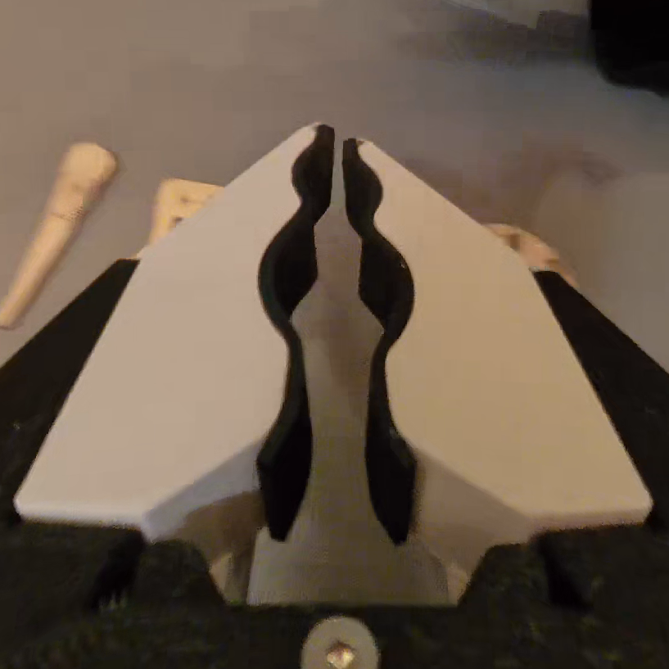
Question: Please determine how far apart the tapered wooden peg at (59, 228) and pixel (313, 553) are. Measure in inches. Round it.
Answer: The Euclidean distance from the tapered wooden peg at (59, 228) to pixel (313, 553) measures 5 in.

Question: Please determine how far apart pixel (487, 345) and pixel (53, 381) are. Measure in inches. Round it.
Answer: The Euclidean distance from pixel (487, 345) to pixel (53, 381) measures 2 in.

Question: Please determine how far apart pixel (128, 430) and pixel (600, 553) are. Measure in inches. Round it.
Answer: The Euclidean distance from pixel (128, 430) to pixel (600, 553) measures 2 in.

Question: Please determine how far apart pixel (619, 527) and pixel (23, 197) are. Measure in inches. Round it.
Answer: The Euclidean distance from pixel (619, 527) to pixel (23, 197) measures 7 in.

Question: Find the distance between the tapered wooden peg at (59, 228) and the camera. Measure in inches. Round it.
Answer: The distance from the camera to the tapered wooden peg at (59, 228) is 7 in.

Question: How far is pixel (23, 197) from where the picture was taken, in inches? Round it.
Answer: In camera coordinates, pixel (23, 197) has a depth of 7 in.

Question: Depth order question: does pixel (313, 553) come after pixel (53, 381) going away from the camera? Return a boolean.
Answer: True

